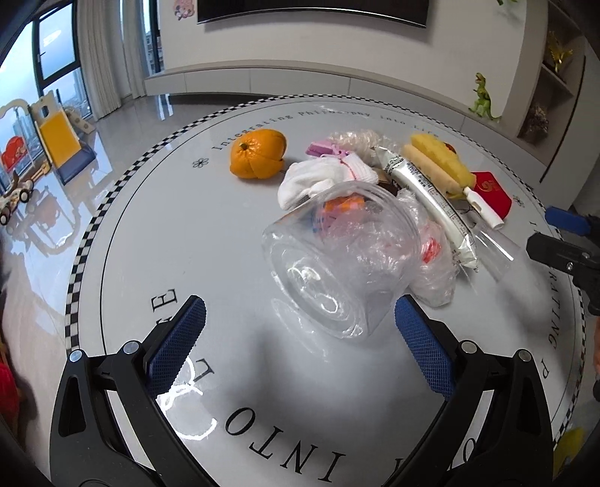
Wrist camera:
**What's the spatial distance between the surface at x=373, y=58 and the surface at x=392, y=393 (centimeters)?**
160.2 cm

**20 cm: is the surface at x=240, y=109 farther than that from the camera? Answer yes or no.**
Yes

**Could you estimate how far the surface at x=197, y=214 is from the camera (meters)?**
0.213 m

